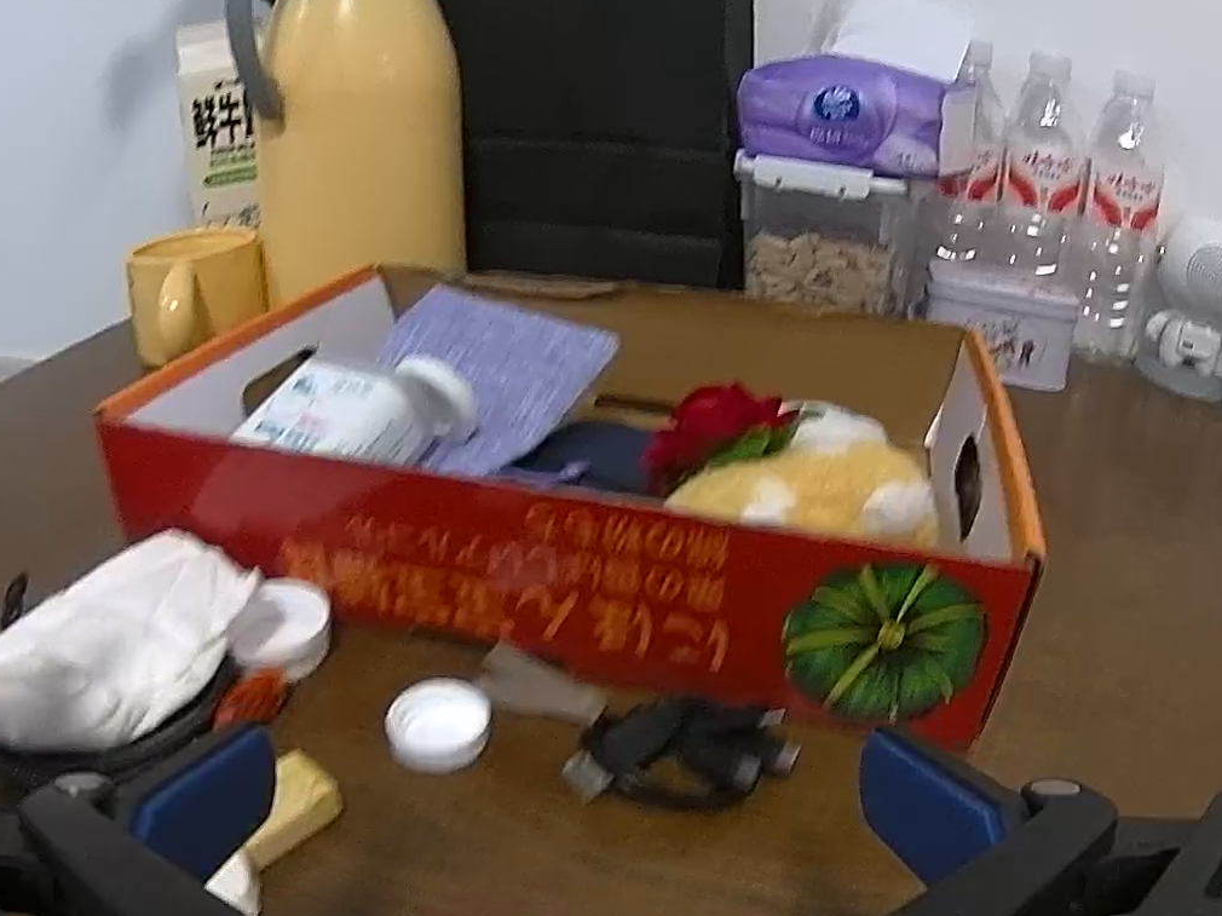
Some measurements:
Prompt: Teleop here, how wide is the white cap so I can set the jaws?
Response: about 32 mm

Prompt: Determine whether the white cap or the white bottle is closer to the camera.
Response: the white cap

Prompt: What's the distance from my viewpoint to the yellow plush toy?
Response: about 298 mm

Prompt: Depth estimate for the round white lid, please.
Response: about 288 mm

